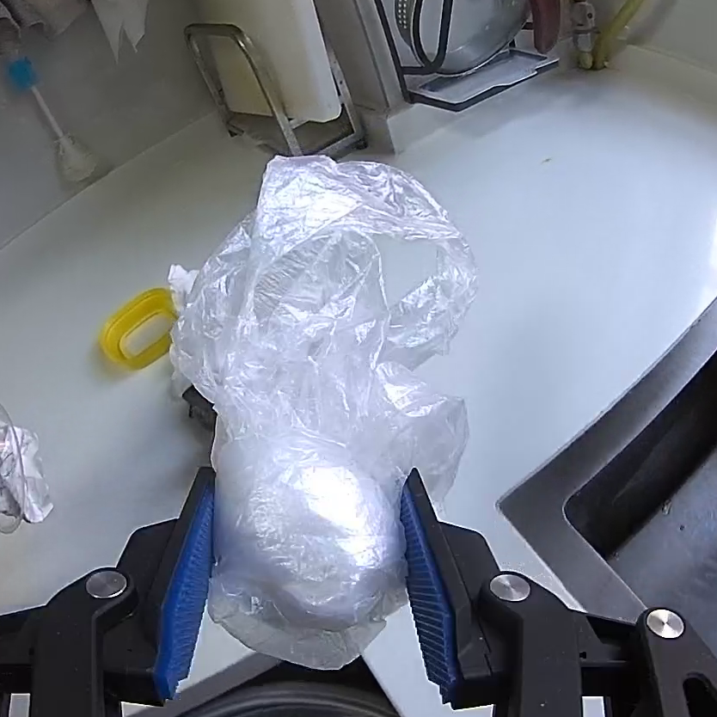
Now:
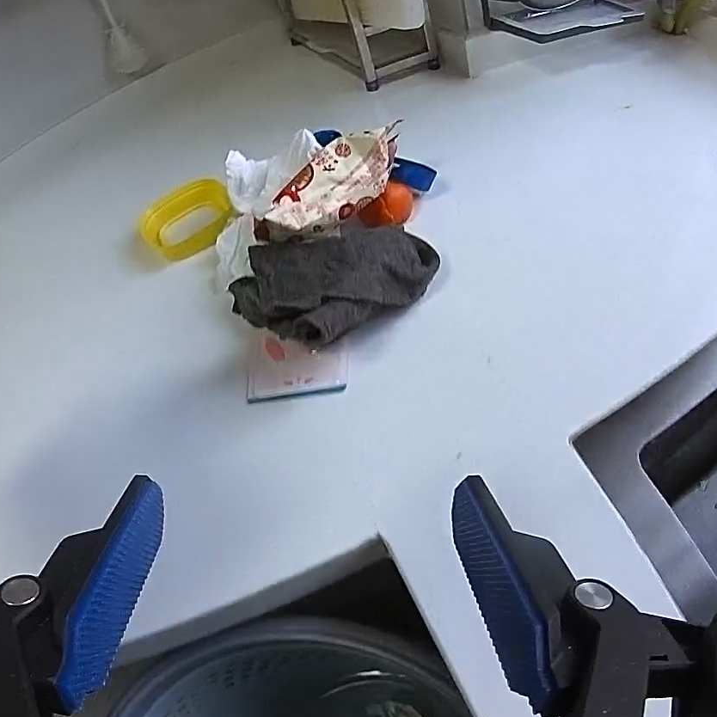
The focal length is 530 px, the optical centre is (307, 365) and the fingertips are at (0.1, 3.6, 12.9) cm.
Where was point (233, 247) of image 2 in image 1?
[185, 354]
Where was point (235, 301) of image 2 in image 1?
[190, 407]
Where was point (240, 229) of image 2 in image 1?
[189, 336]
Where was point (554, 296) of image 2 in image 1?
[485, 363]
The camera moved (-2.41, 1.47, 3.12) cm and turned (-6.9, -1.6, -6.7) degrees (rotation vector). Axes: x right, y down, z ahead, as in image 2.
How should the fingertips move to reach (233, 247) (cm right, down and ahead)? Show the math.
In image 1: (185, 354)
Lens distortion: too large to triangulate
Estimated depth ≈ 34.4 cm
Right of the camera ≈ -4.9 cm
Down from the camera ≈ -7.8 cm
From the fingertips = (right, down, depth) - fingertips = (-4.9, -7.8, 34.4) - (0.1, 3.6, 12.9) = (-5.0, -11.4, 21.5) cm
Between the fingers? no
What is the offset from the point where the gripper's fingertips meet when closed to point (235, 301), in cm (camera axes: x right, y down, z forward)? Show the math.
In image 1: (190, 407)
Lens distortion: too large to triangulate
Estimated depth ≈ 31.9 cm
Right of the camera = (x - centre x) * depth / focal length = (235 - 307) * 31.9 / 530 = -4.3 cm
Down from the camera = (y - centre y) * depth / focal length = (301 - 365) * 31.9 / 530 = -3.9 cm
From the fingertips = (right, down, depth) - fingertips = (-4.3, -3.9, 31.9) - (0.1, 3.6, 12.9) = (-4.4, -7.5, 19.0) cm
Between the fingers? no
